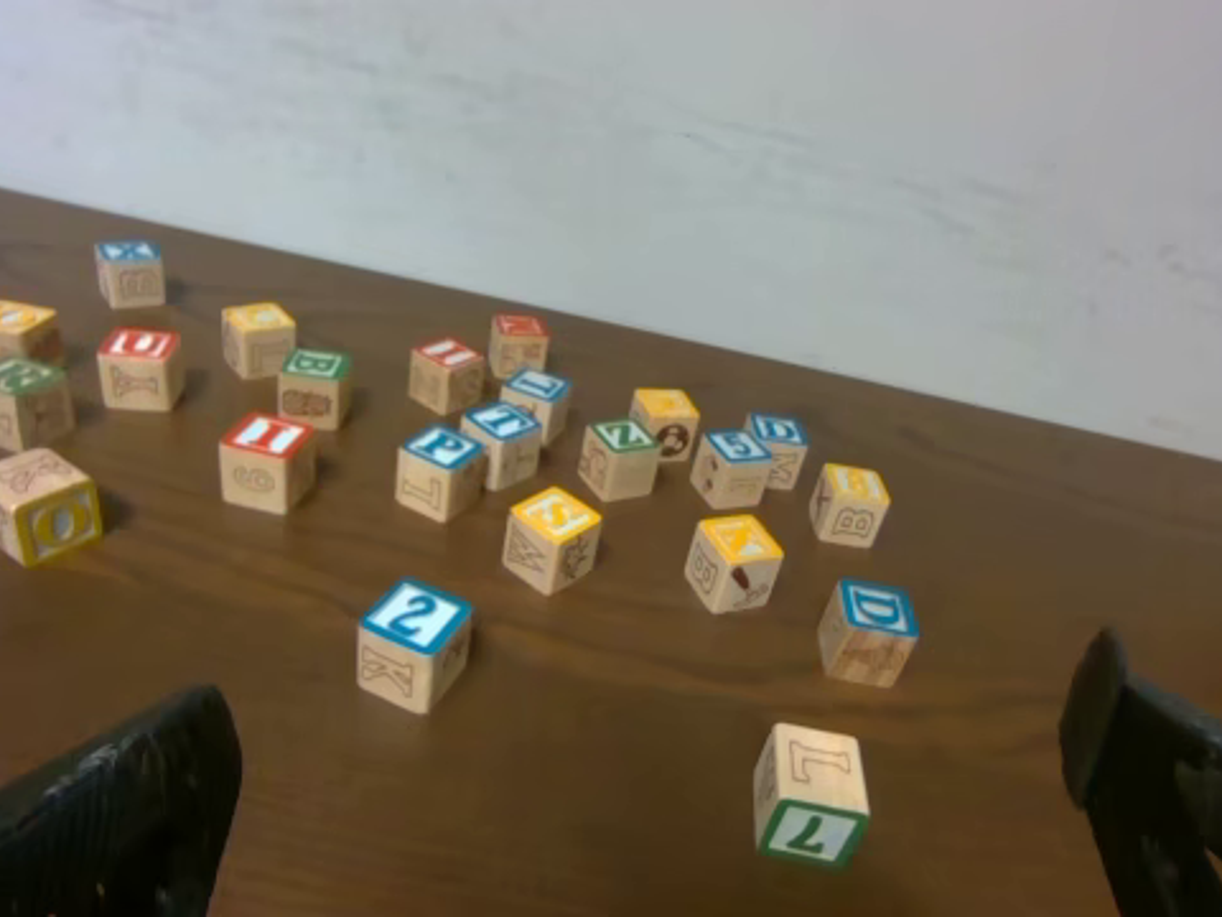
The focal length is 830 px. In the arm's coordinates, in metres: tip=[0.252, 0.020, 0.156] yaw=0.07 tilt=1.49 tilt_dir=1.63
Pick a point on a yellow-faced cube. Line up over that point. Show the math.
Yellow-faced cube: pixel (556, 526)
Where the gripper would land: below the picture
Offset right in the picture ≈ -0.015 m
Offset up in the picture ≈ 0.224 m
Picture right, in the arm's axes = (cos(yaw), sin(yaw)) = (cos(0.07), sin(0.07)) = (0.998, 0.070)
Picture up, in the arm's axes = (-sin(yaw), cos(yaw)) = (-0.070, 0.998)
Move = offset right × picture right + offset up × picture up = -0.015 × (0.998, 0.070) + 0.224 × (-0.070, 0.998) = (-0.031, 0.223) m
Target = tip + move = (0.252, 0.020) + (-0.031, 0.223) = (0.221, 0.243) m
Length of the move = √((-0.031)² + 0.223²) = 0.225 m
Lined up before the move (within 0.02 m)? 0.225 ≥ 0.02, so no
